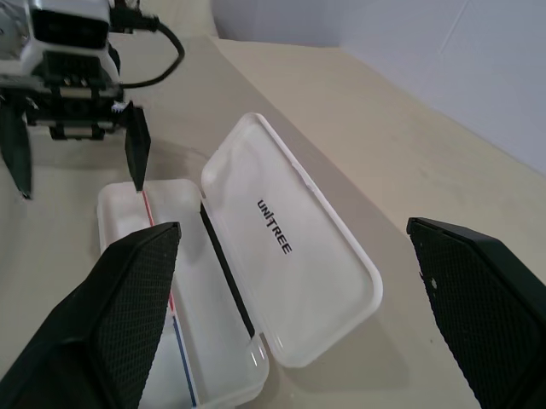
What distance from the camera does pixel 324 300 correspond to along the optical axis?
0.675 feet

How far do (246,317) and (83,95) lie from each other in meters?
0.195

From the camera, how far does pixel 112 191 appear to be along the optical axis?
0.296 metres

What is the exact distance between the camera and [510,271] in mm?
65

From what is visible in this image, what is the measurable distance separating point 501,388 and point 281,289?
0.570ft

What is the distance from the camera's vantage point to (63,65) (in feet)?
0.737

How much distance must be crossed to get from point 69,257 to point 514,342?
277 mm

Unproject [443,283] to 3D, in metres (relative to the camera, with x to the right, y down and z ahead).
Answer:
(0.043, 0.020, 0.082)

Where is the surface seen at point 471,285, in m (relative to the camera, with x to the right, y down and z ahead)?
(0.043, 0.017, 0.071)

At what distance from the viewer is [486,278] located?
0.067m

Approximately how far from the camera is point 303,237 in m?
0.229

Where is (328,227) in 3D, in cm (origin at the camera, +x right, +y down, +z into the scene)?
(3.8, 1.5, 21.7)

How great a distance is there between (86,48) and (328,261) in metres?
0.217

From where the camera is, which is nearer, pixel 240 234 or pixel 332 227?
pixel 332 227

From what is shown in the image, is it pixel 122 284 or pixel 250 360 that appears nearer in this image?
pixel 122 284

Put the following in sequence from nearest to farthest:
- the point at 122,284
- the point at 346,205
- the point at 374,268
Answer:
the point at 122,284 → the point at 374,268 → the point at 346,205

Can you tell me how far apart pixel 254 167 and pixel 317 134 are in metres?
0.238

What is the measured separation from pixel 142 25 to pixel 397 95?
598 millimetres

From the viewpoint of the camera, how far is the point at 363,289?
0.190 m

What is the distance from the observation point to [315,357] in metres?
0.203

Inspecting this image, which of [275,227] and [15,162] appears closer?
[15,162]

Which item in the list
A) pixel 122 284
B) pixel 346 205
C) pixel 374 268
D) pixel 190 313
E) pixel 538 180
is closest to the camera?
pixel 122 284

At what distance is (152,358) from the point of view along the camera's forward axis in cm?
7.6
